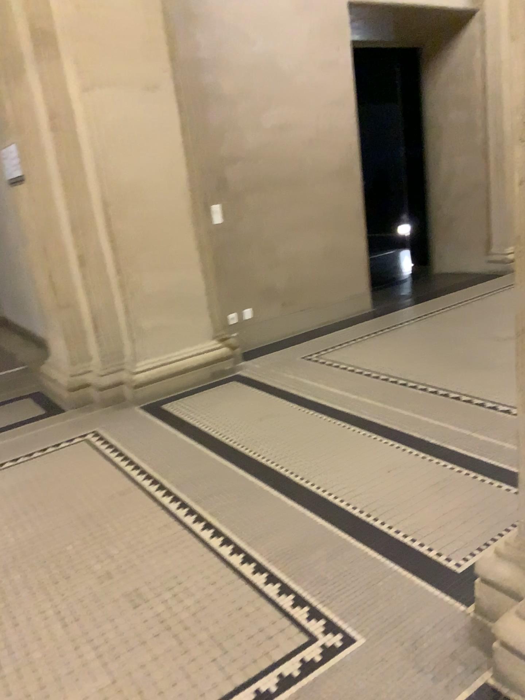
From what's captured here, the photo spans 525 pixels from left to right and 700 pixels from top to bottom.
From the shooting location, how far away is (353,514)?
7.84 ft

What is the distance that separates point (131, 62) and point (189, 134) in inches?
28.9

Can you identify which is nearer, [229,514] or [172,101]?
[229,514]

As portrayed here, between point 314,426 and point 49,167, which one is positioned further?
point 49,167

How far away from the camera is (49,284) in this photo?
13.8 feet

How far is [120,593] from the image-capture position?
2.11 meters

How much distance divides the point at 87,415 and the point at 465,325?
9.81ft

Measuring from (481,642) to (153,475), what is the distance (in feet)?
5.76

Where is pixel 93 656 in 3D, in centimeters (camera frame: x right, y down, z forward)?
(-53, 98, 183)

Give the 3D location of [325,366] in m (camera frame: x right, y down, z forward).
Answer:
(0.47, 0.17, 4.23)

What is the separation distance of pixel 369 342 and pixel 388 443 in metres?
1.78

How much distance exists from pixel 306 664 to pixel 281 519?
0.77 meters

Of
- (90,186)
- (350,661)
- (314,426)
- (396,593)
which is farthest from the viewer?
(90,186)

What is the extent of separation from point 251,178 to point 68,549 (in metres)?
3.35

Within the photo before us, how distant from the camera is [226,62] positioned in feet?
14.9

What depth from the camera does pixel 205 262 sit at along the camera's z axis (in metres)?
4.41

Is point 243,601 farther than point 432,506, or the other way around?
point 432,506

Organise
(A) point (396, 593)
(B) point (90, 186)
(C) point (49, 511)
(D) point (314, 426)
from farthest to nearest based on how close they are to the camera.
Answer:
(B) point (90, 186) > (D) point (314, 426) > (C) point (49, 511) > (A) point (396, 593)

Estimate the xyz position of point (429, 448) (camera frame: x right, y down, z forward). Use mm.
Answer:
(823, 520, 2850)

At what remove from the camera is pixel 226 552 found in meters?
2.26

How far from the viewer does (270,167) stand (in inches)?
194

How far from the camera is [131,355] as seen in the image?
412cm

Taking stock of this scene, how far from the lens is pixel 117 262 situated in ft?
12.9
